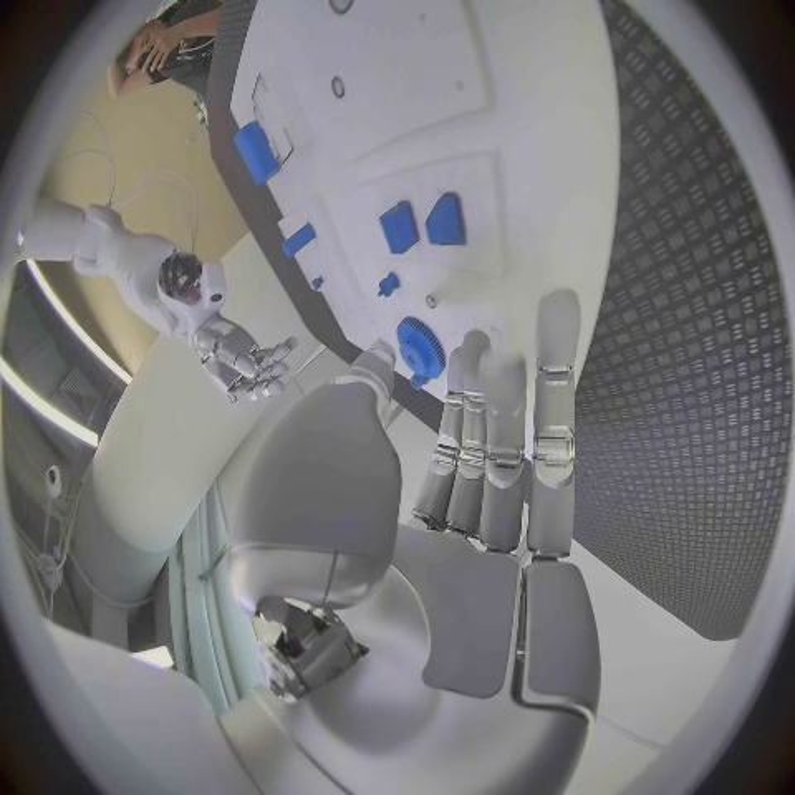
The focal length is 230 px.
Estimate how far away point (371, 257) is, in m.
0.189
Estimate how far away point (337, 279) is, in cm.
25.2
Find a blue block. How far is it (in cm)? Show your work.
Location: (398, 224)
Opposite edges: (393, 208), (407, 248)
Size in the image = √((407 − 393)² + (248 − 208)²) = 42 px
Real size ≈ 2.1 cm
Distance = focal length × real size ÷ size in the image = 230 × 2.1 ÷ 42 = 11.5 cm
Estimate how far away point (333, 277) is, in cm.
25.5
